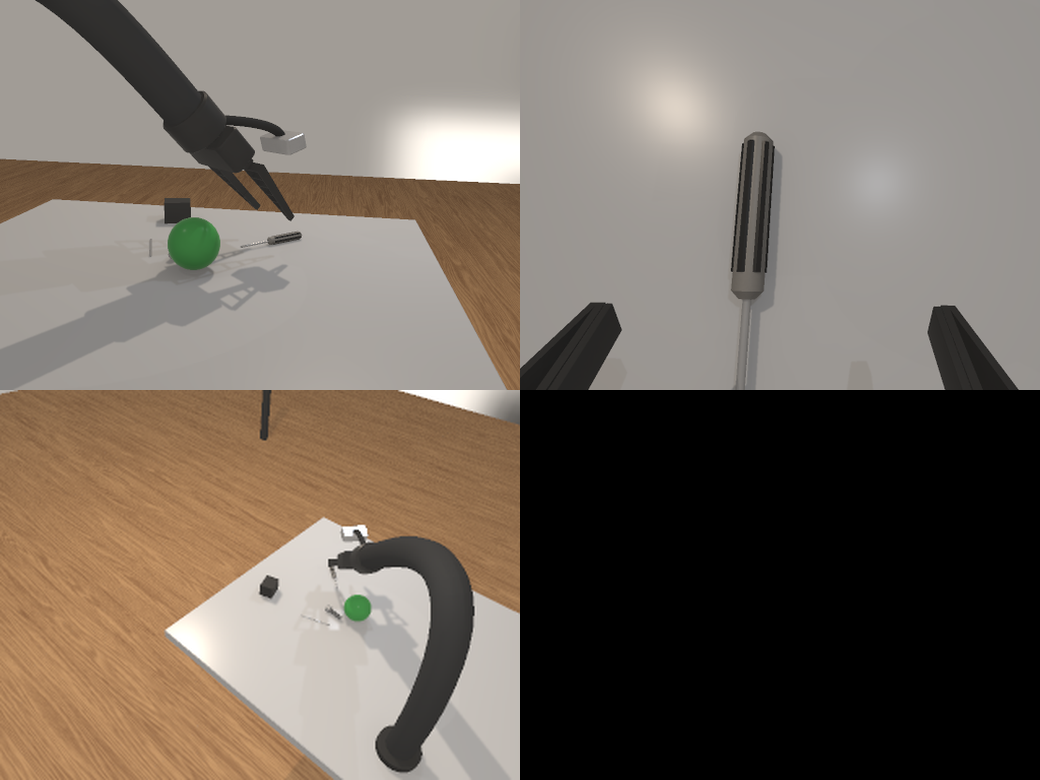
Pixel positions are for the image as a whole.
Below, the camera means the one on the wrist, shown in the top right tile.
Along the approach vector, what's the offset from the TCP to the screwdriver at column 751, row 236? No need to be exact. 5 cm from the fingertips.
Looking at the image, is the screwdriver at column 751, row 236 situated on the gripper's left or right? Going by the photo, left.
